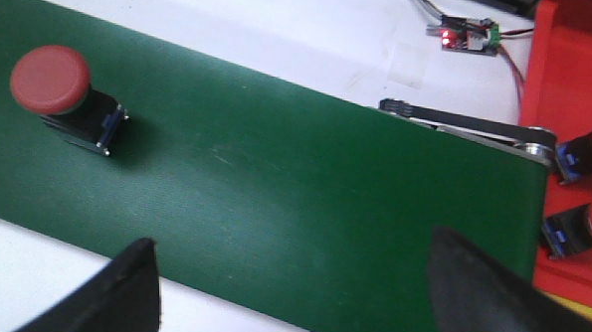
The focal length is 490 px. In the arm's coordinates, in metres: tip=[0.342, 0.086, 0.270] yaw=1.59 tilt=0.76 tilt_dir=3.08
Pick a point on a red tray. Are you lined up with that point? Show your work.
Red tray: at (566, 97)
Spot straight below the gripper: (279, 313)
Gap right in the image ≈ 0.243 m
Gap up in the image ≈ 0.169 m
Image right, in the arm's axes = (cos(yaw), sin(yaw)) = (cos(1.59), sin(1.59)) = (-0.019, 1.000)
Image up, in the arm's axes = (-sin(yaw), cos(yaw)) = (-1.000, -0.019)
Move = gap right × image right + gap up × image up = 0.243 × (-0.019, 1.000) + 0.169 × (-1.000, -0.019) = (-0.174, 0.240) m
Target = tip + move = (0.342, 0.086) + (-0.174, 0.240) = (0.168, 0.326) m
Length of the move = √((-0.174)² + 0.240²) = 0.296 m
Lined up (within 0.02 m)? 0.296 ≥ 0.02, so no
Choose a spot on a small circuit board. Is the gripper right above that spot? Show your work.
Small circuit board: at (474, 36)
Spot straight below the gripper: (279, 313)
Gap right in the image ≈ 0.172 m
Gap up in the image ≈ 0.226 m
Image right, in the arm's axes = (cos(yaw), sin(yaw)) = (cos(1.59), sin(1.59)) = (-0.019, 1.000)
Image up, in the arm's axes = (-sin(yaw), cos(yaw)) = (-1.000, -0.019)
Move = gap right × image right + gap up × image up = 0.172 × (-0.019, 1.000) + 0.226 × (-1.000, -0.019) = (-0.229, 0.168) m
Target = tip + move = (0.342, 0.086) + (-0.229, 0.168) = (0.113, 0.254) m
Length of the move = √((-0.229)² + 0.168²) = 0.284 m
Lined up (within 0.02 m)? 0.284 ≥ 0.02, so no
